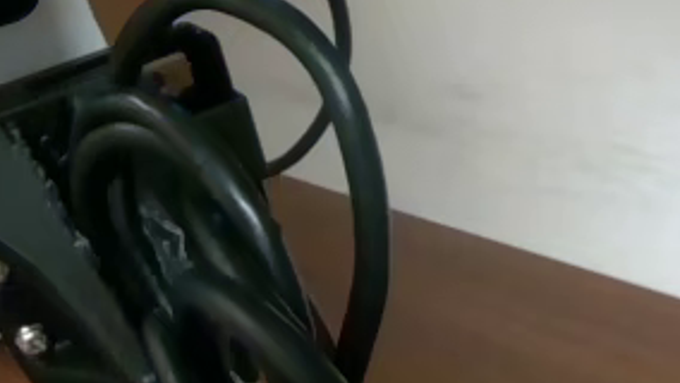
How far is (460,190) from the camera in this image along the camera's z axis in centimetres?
87.4

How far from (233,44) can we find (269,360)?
3.238 feet

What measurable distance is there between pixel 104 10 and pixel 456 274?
587mm

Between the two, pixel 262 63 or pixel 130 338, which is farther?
pixel 262 63

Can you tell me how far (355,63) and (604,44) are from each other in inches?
12.82

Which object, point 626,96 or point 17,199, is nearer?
point 17,199

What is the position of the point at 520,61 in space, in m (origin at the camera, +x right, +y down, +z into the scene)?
(0.179, -0.129, 0.746)

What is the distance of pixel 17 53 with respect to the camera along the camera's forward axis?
19.6 centimetres

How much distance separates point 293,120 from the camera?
103.7 centimetres

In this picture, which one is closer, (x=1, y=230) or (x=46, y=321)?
(x=1, y=230)

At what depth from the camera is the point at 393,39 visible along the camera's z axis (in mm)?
857

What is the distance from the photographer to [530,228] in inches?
32.39

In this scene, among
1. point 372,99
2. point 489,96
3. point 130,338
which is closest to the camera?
point 130,338

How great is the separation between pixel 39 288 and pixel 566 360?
1.937ft

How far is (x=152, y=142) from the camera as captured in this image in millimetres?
133

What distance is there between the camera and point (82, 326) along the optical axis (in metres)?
0.15

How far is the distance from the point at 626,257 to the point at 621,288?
0.03 meters

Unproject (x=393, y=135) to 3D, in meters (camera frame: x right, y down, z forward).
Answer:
(0.066, -0.067, 0.917)

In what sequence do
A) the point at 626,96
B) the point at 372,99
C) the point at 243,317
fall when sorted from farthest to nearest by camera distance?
the point at 372,99 > the point at 626,96 > the point at 243,317

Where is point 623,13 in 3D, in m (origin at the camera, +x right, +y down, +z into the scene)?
(0.248, -0.156, 0.647)

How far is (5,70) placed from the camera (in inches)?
7.66

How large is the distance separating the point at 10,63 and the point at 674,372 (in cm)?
59.6

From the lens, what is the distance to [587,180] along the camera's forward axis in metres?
0.74
